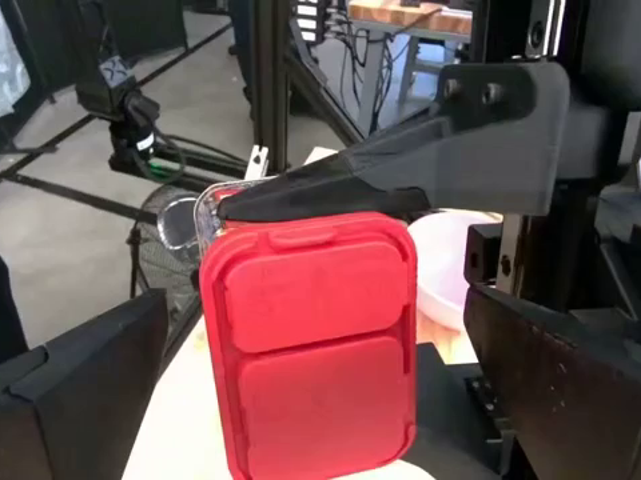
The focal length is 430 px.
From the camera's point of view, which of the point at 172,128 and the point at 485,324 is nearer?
the point at 485,324

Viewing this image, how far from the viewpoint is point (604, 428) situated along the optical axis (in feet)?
0.256

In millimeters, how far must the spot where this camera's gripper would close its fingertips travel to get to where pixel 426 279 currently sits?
418

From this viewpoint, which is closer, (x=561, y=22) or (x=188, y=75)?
(x=561, y=22)

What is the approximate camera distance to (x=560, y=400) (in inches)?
3.45

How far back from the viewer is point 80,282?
5.115 ft

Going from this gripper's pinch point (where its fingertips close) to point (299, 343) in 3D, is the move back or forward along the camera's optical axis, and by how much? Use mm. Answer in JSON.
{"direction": "back", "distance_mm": 20}

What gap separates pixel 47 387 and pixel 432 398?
112 millimetres

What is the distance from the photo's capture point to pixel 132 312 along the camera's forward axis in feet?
0.287

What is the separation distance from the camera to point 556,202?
11.2 cm

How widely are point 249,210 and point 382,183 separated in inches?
1.27

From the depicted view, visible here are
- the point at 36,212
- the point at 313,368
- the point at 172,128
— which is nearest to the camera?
the point at 313,368

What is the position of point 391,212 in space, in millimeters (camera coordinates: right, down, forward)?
(16, -6, 103)

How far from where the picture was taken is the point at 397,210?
0.337 ft

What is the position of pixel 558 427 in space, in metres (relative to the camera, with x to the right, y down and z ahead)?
(0.046, 0.037, 0.088)

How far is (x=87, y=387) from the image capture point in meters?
0.068

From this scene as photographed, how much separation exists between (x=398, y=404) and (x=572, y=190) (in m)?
0.065

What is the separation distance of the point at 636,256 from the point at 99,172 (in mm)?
2304

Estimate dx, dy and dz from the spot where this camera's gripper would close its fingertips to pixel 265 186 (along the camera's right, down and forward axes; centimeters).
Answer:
(-1.6, -3.1, 0.1)

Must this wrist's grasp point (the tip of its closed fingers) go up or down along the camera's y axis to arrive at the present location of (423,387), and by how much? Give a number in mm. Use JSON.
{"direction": "down", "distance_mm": 30}

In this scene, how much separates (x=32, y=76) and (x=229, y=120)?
1.131 metres

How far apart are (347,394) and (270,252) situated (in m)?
0.037

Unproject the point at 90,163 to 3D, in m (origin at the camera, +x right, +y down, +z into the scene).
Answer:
(-1.170, -0.390, 2.118)

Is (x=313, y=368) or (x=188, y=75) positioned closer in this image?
(x=313, y=368)

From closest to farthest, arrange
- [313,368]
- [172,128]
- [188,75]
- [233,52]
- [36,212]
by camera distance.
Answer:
[313,368], [36,212], [172,128], [188,75], [233,52]

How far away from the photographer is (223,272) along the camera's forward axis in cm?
8.4

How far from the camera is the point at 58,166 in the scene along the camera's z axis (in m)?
2.084
